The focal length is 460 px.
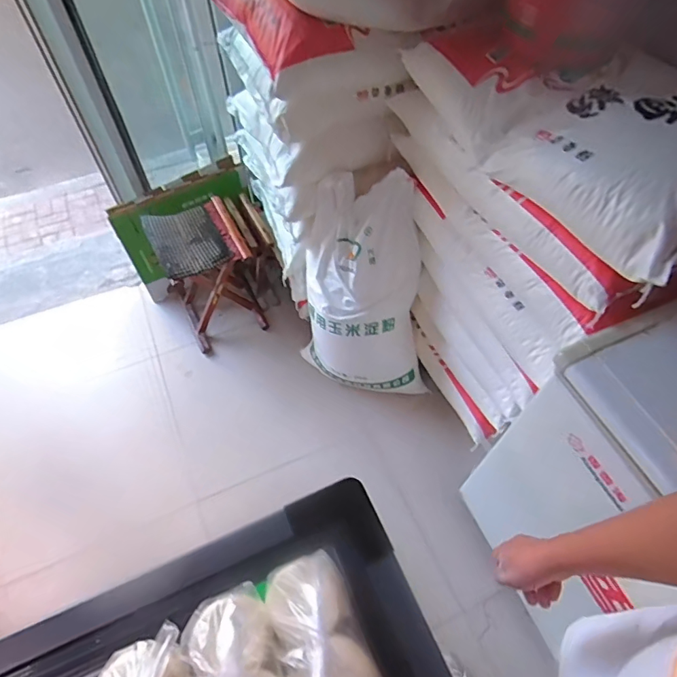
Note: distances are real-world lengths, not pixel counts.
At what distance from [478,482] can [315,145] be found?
1050 mm

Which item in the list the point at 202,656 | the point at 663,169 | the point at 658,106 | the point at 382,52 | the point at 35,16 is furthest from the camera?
the point at 35,16

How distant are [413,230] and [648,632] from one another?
106.8 centimetres

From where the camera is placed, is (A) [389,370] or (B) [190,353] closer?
(A) [389,370]

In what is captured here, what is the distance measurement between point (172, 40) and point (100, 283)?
1.103m

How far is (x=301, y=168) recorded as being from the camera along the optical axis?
4.334 feet

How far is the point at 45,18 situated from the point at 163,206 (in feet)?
2.167

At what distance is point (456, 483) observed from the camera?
5.001 ft

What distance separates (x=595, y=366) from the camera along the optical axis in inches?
30.45

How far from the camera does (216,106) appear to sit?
2.151 metres

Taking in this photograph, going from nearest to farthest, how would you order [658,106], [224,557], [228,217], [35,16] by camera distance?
1. [224,557]
2. [658,106]
3. [35,16]
4. [228,217]

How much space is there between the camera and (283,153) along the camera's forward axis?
1281 millimetres

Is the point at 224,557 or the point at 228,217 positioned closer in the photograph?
the point at 224,557

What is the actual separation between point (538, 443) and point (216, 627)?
2.645ft

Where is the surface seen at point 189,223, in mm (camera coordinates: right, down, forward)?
(-539, -414, 1681)

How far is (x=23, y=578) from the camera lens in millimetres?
1451

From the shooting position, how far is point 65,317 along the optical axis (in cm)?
196.5

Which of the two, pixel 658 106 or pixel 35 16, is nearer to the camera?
pixel 658 106

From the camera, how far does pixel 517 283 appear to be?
3.527ft

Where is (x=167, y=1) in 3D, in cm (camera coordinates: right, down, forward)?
(-67.4, -133.2, 183.4)

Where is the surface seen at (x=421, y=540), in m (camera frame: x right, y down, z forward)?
(0.260, 0.631, 1.450)

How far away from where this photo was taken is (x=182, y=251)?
5.218 ft

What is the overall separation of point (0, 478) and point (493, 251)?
5.449 ft
